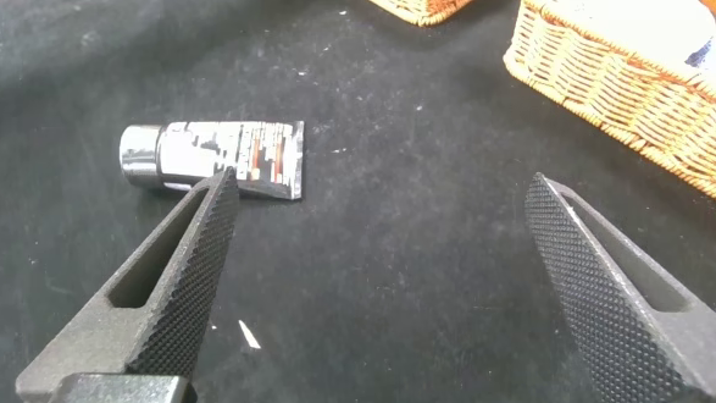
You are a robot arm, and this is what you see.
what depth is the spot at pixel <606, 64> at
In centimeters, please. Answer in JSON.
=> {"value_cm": 25.2}
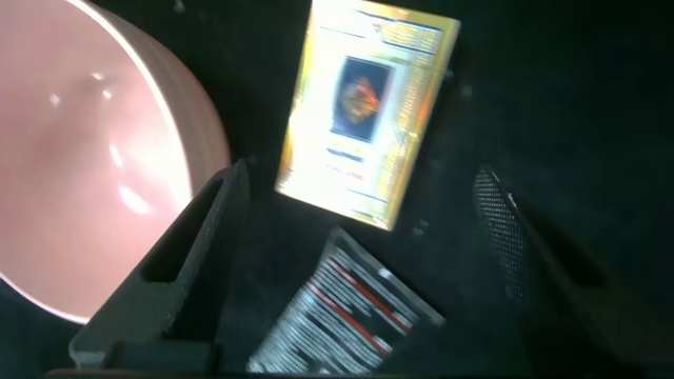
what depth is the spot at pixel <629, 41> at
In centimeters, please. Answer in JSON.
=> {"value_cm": 13.2}
